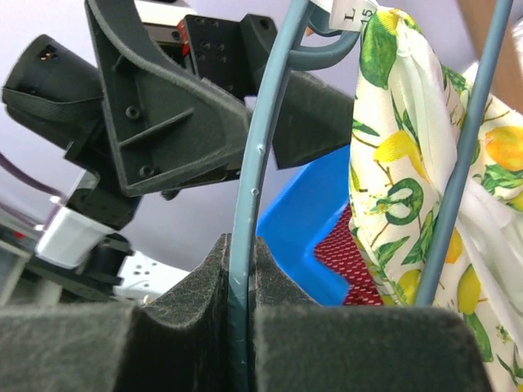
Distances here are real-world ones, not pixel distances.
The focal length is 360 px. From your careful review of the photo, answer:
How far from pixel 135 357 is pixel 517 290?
0.581ft

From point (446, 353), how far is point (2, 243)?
273.3 centimetres

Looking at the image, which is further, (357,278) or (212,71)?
(357,278)

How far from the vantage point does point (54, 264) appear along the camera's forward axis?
45.1 cm

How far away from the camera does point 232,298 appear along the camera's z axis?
0.311ft

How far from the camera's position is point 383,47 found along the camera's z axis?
117 millimetres

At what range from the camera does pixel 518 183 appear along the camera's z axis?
156 millimetres

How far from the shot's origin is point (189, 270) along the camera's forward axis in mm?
878

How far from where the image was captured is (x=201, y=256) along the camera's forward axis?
865 millimetres

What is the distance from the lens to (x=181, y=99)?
14.8 centimetres

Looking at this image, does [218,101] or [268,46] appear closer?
[218,101]

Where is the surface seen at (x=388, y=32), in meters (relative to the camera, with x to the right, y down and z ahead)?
(0.041, -0.053, 0.115)

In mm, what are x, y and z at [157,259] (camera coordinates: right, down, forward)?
(-248, 150, 836)

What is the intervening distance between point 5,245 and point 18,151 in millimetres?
2006

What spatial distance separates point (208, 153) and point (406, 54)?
0.259 feet

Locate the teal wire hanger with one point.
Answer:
(256, 171)

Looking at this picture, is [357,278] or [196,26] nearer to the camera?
[196,26]

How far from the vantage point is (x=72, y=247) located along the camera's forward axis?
1.376 ft
